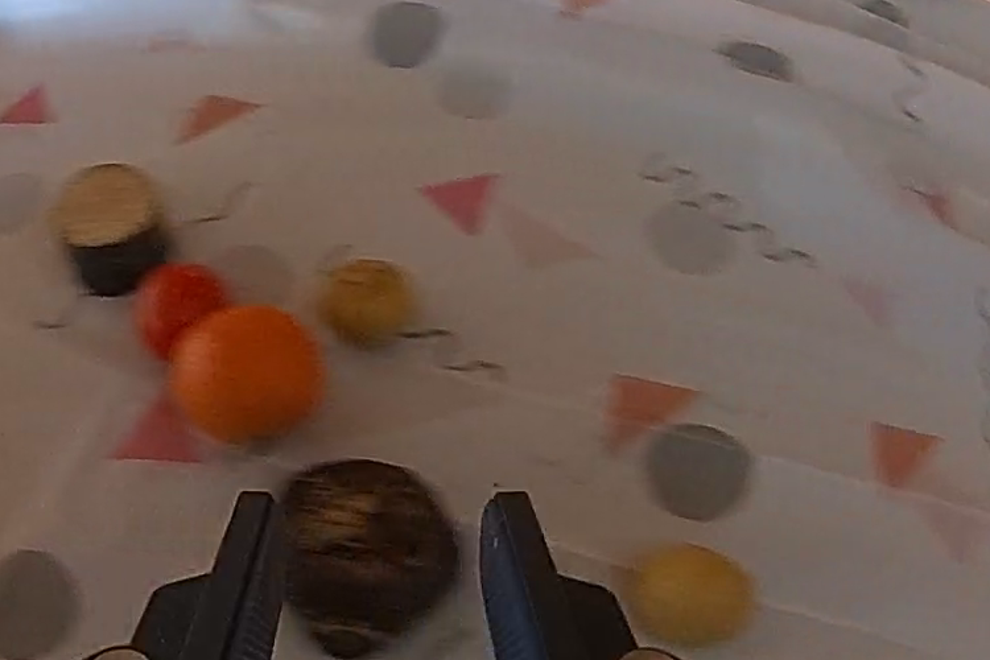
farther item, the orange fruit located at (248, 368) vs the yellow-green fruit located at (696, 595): The orange fruit
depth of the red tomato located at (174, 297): 23 centimetres
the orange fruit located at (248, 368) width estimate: 4 centimetres
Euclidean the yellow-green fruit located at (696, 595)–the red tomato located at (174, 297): 16 centimetres
